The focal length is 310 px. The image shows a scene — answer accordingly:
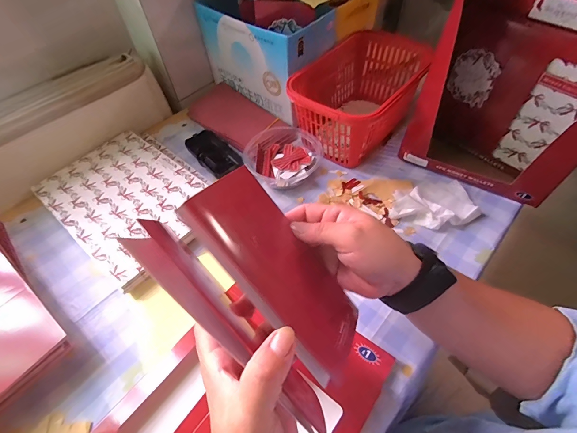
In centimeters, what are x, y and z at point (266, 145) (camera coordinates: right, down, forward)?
(-3.5, -11.3, 49.1)

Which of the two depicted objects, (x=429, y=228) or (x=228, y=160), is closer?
(x=429, y=228)

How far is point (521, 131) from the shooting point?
40.9 cm

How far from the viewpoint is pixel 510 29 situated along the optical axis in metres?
0.370

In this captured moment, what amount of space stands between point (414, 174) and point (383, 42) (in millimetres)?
234

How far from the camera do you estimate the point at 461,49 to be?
434mm

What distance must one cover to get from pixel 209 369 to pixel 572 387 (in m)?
0.292

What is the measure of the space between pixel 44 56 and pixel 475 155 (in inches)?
33.75

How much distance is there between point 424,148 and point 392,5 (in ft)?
4.205

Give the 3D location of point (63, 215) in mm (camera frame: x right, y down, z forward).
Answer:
(-321, -2, 440)

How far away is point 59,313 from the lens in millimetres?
374

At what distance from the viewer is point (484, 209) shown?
43.1 centimetres

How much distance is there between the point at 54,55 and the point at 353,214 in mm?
751

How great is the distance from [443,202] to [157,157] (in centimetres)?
44.2

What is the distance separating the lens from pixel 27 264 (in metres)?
0.420

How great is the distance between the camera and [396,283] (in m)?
0.259

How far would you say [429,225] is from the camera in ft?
1.365

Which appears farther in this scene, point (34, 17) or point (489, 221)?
point (34, 17)

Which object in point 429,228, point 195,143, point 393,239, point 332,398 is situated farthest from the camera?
point 195,143

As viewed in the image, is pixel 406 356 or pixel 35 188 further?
pixel 35 188

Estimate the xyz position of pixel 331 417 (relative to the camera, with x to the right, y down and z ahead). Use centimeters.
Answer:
(3.9, 18.3, 28.2)

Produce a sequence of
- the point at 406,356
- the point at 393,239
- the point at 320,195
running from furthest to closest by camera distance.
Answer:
the point at 320,195, the point at 406,356, the point at 393,239

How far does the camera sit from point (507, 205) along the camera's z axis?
43.5 centimetres
